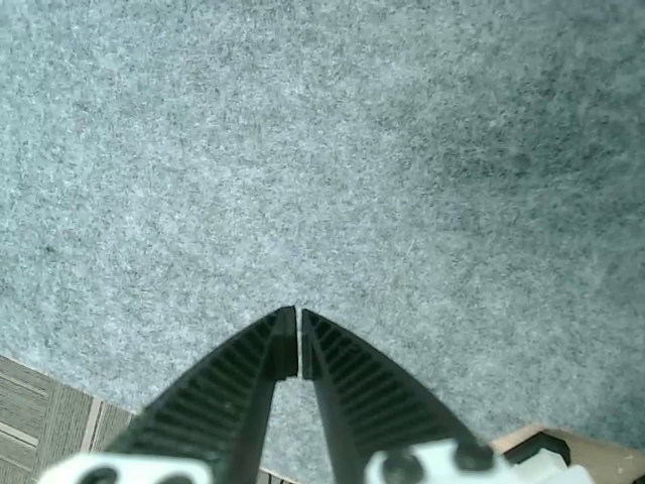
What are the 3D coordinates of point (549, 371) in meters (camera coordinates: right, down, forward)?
(0.108, 0.060, 0.215)

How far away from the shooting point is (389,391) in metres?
0.095

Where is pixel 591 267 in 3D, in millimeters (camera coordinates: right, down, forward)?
(122, 11, 206)

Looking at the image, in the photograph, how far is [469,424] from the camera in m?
0.229

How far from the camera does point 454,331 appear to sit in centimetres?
22.4

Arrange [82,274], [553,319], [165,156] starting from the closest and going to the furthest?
[553,319], [165,156], [82,274]

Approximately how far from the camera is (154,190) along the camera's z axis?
0.775 ft

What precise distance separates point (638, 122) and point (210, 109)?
191mm

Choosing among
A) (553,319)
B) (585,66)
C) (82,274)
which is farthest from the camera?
(82,274)

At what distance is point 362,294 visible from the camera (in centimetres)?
22.8

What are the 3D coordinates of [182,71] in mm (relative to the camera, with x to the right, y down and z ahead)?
(-67, -83, 221)

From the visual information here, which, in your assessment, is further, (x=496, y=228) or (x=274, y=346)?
(x=496, y=228)

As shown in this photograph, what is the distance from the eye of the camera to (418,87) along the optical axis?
20.4cm

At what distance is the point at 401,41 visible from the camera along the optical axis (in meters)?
0.202

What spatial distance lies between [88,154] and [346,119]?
5.37 inches

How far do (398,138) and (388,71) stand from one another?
3.0 cm

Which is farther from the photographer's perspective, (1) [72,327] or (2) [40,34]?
(1) [72,327]

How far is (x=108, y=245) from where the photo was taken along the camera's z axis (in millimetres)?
247

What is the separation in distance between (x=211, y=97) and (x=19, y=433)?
4.026ft

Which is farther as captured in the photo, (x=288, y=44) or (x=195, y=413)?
(x=288, y=44)

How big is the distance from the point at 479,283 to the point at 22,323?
0.838 ft

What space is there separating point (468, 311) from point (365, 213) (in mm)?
69

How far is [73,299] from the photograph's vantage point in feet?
0.845
